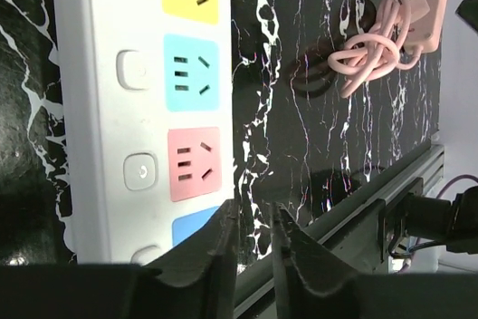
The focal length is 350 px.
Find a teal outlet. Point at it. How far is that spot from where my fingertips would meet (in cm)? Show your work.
Where the fingertips would meet: at (254, 207), depth ≈ 14.9 cm
Teal outlet: at (190, 58), depth ≈ 16.5 cm
Ahead = object depth − fingertip depth = 16.5 − 14.9 = 1.6 cm
Right of the fingertips ≈ -3.0 cm
Down from the fingertips ≈ -6.8 cm
Distance = √(ahead² + right² + down²) = √(1.6² + (-3.0)² + (-6.8)²) = 7.6 cm
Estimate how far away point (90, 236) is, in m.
0.145
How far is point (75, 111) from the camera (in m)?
0.139
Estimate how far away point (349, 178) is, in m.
0.394
